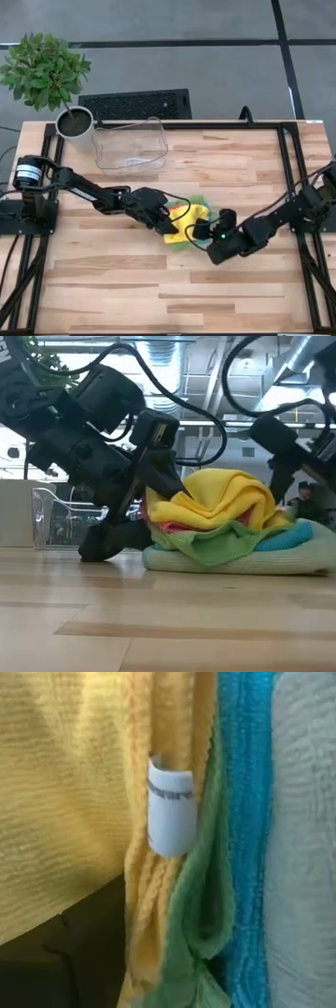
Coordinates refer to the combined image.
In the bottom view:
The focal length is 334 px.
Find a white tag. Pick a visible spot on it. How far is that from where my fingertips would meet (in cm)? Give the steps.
Where the fingertips would meet: pixel (220, 881), depth ≈ 10.9 cm
White tag: pixel (170, 807), depth ≈ 7.2 cm
Forward = object depth - fingertip depth = 7.2 - 10.9 = -3.7 cm
Right of the fingertips ≈ -1.4 cm
Down from the fingertips ≈ -2.2 cm
Distance = √(forward² + right² + down²) = √((-3.7)² + (-1.4)² + (-2.2)²) = 4.5 cm
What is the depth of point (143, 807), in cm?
7.8
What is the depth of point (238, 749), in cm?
8.3
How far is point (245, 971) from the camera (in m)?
0.086
